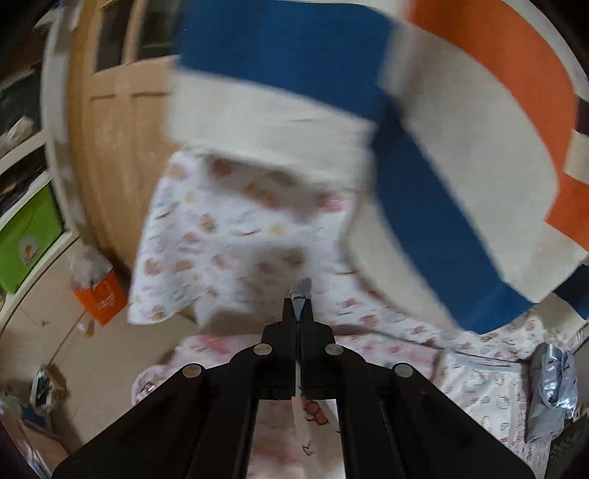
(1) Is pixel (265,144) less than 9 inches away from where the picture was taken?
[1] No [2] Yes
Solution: 2
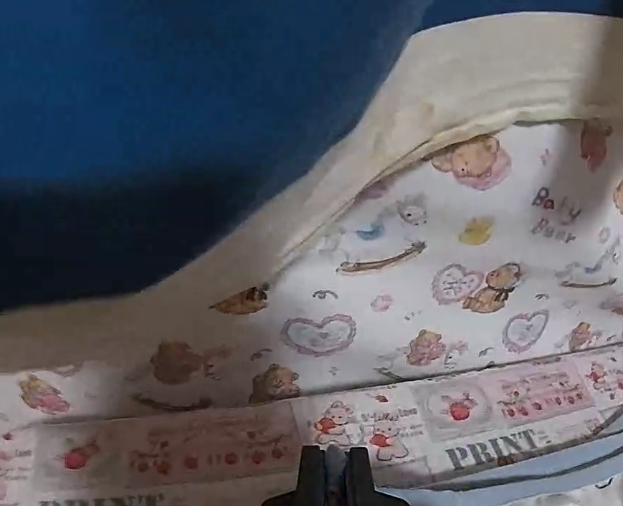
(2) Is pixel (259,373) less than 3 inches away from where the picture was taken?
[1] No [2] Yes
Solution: 1
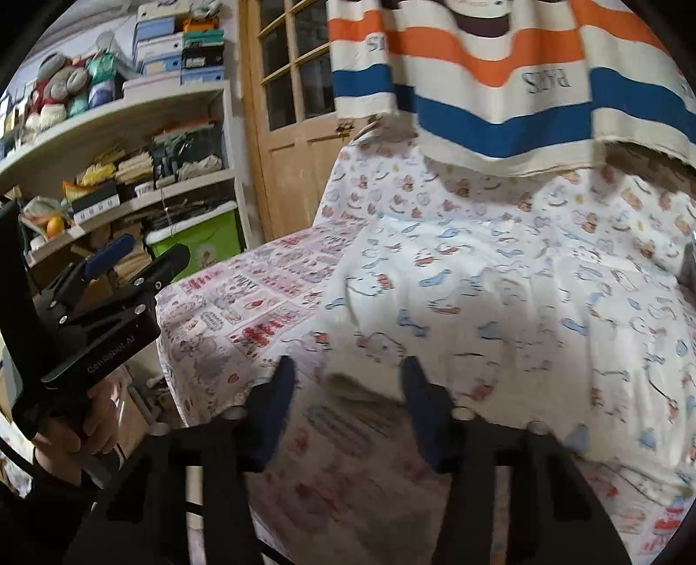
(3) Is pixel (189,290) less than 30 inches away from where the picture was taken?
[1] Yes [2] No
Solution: 1
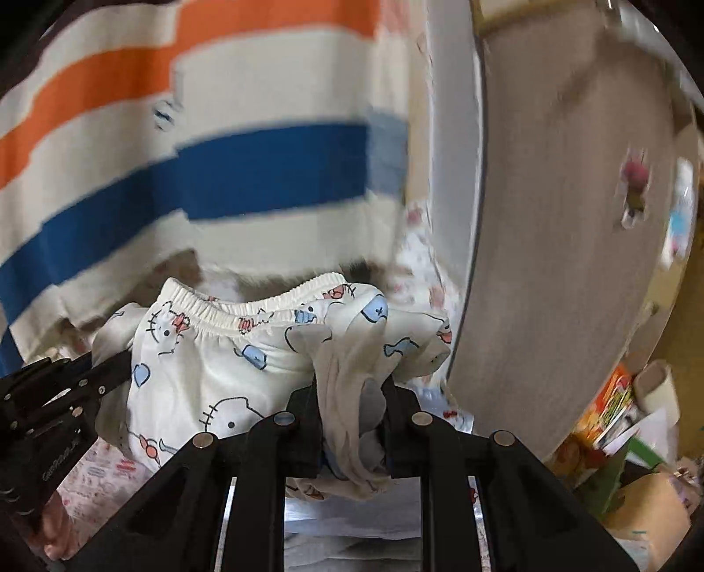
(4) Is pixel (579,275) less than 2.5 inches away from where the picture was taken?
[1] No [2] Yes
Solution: 1
